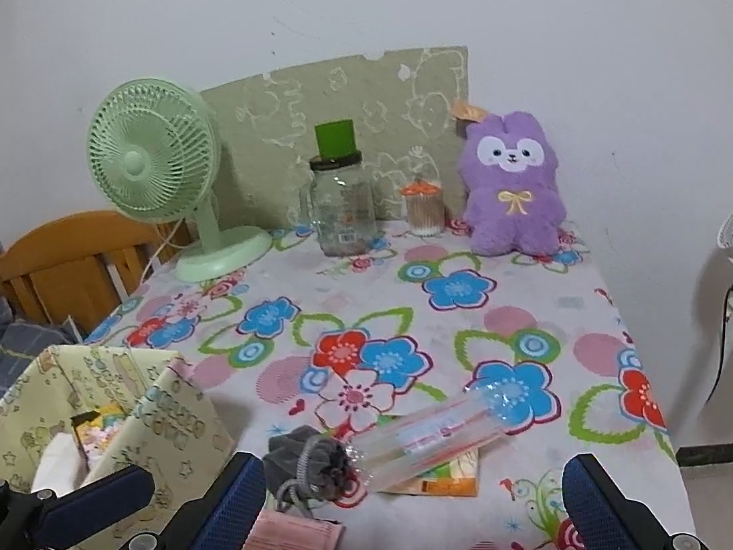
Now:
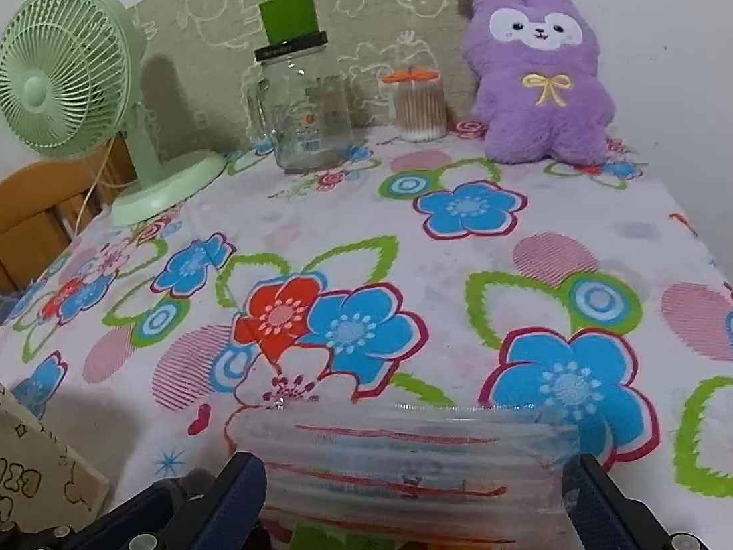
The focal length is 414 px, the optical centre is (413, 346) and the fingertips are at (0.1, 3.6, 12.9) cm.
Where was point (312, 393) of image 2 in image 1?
[368, 393]
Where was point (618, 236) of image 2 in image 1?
[555, 307]
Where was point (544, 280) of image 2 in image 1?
[502, 334]
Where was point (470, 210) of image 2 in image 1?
[459, 291]
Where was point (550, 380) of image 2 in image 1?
[499, 386]
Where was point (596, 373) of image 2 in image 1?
[527, 383]
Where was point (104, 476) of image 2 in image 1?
[231, 438]
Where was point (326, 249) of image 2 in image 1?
[366, 314]
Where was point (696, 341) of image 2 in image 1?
[593, 366]
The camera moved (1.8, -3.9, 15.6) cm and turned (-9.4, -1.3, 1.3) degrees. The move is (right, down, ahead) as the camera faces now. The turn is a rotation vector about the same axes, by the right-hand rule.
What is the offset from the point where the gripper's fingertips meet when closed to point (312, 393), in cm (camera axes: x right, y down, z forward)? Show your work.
In image 1: (368, 393)
Lens distortion: small
With the camera's turn undone = (368, 393) rotated by (9.4, 1.3, -1.3) degrees = (378, 326)
Disparity in y = 326 - 393 = -67 px
Pixels from centre = 326 - 346 = -20 px
Depth = (focal length * move down - pixels from centre * move ahead) / disparity = (414 * (-3.9) - (-20) * 15.6) / (-67) = (-1614.6 - (-312)) / (-67) = -1302.6 / (-67) = 19.4 cm
Right of the camera: about -4.9 cm
Down from the camera: about 2.2 cm
Offset = (right, down, depth) - fingertips = (-4.9, 2.2, 19.4) - (0.1, 3.6, 12.9) = (-5.0, -1.4, 6.5) cm
Would closing now pinch that exact spot? no
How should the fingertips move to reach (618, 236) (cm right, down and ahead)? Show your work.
In image 1: (555, 307)
Lens distortion: too large to triangulate
Estimated depth: about 24.8 cm
Right of the camera: about 13.9 cm
Down from the camera: about -7.5 cm
Offset = (right, down, depth) - fingertips = (13.9, -7.5, 24.8) - (0.1, 3.6, 12.9) = (13.8, -11.1, 11.9) cm
Would closing now pinch that exact spot? no
